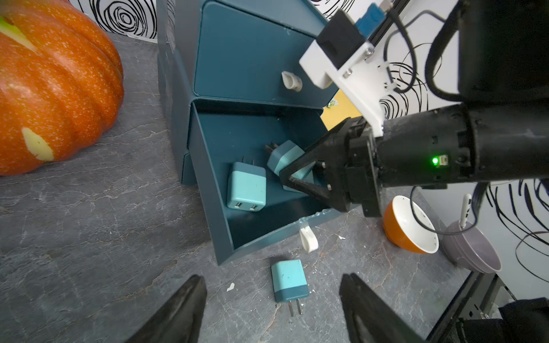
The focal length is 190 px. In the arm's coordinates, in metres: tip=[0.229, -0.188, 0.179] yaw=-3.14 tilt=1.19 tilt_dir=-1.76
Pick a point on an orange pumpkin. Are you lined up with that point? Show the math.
Orange pumpkin: pixel (61, 89)
Where the gripper would land, going straight down: (206, 314)
Offset right in the picture: about -0.184 m
Offset up in the picture: about 0.151 m
Picture right, in the arm's axes = (cos(yaw), sin(yaw)) = (cos(-3.14), sin(-3.14)) = (-1.000, -0.002)
Picture up, in the arm's axes = (-sin(yaw), cos(yaw)) = (0.002, -1.000)
Move = offset right * picture right + offset up * picture up = -0.184 * (-1.000, -0.002) + 0.151 * (0.002, -1.000) = (0.184, -0.151) m
New position = tip + move = (0.229, -0.188) + (0.184, -0.151) = (0.413, -0.339) m
Length of the move = sqrt(0.184^2 + (-0.151)^2) = 0.238 m
Lined up (within 0.02 m)? 0.238 >= 0.02, so no
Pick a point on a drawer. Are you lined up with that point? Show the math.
Drawer: pixel (231, 132)
Where the gripper would land, going straight down: (206, 314)
Offset right in the picture: about -0.021 m (measured parallel to the ground, though from here the point appears right of the landing spot)
Offset up in the picture: about 0.194 m
Picture right, in the arm's axes = (cos(yaw), sin(yaw)) = (cos(-3.14), sin(-3.14)) = (-1.000, -0.002)
Picture up, in the arm's axes = (-sin(yaw), cos(yaw)) = (0.002, -1.000)
Move = offset right * picture right + offset up * picture up = -0.021 * (-1.000, -0.002) + 0.194 * (0.002, -1.000) = (0.021, -0.194) m
New position = tip + move = (0.229, -0.188) + (0.021, -0.194) = (0.250, -0.382) m
Length of the move = sqrt(0.021^2 + (-0.194)^2) = 0.195 m
Lined up (within 0.02 m)? 0.195 >= 0.02, so no
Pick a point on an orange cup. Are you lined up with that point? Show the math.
Orange cup: pixel (399, 226)
Where the gripper would land, going straight down: (206, 314)
Offset right in the picture: about 0.327 m
Offset up in the picture: about 0.137 m
Picture right, in the arm's axes = (cos(yaw), sin(yaw)) = (cos(-3.14), sin(-3.14)) = (-1.000, -0.002)
Picture up, in the arm's axes = (-sin(yaw), cos(yaw)) = (0.002, -1.000)
Move = offset right * picture right + offset up * picture up = 0.327 * (-1.000, -0.002) + 0.137 * (0.002, -1.000) = (-0.327, -0.138) m
New position = tip + move = (0.229, -0.188) + (-0.327, -0.138) = (-0.098, -0.326) m
Length of the move = sqrt((-0.327)^2 + (-0.138)^2) = 0.355 m
Lined up (within 0.02 m)? 0.355 >= 0.02, so no
